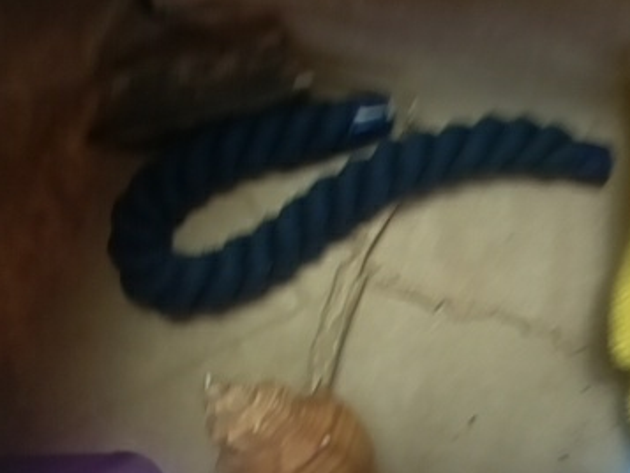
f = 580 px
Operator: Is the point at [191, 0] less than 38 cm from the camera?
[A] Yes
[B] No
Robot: A
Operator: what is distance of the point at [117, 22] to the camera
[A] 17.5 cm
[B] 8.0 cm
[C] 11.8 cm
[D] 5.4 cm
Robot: A
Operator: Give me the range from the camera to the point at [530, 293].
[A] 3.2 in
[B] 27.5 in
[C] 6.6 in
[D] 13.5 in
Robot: C
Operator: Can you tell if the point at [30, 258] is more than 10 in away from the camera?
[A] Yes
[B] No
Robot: B
